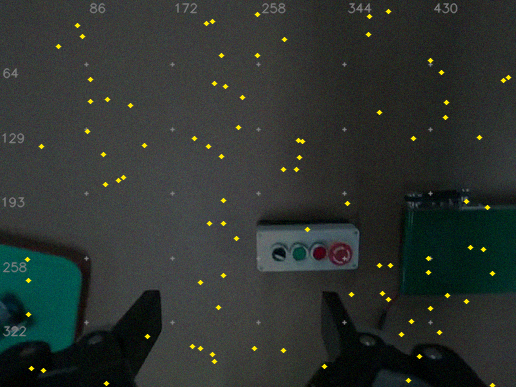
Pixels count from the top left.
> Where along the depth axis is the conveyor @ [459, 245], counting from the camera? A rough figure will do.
52 centimeters
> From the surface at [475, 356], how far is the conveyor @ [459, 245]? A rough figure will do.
29 centimeters
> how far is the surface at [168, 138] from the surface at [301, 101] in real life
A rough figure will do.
24 centimeters
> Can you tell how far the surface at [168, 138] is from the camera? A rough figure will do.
55 centimeters
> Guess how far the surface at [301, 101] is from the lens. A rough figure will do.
54 centimeters
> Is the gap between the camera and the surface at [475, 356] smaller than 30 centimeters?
no
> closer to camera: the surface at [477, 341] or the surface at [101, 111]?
the surface at [101, 111]
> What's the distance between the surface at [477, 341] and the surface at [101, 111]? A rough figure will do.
85 centimeters
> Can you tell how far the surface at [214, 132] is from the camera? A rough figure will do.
55 centimeters
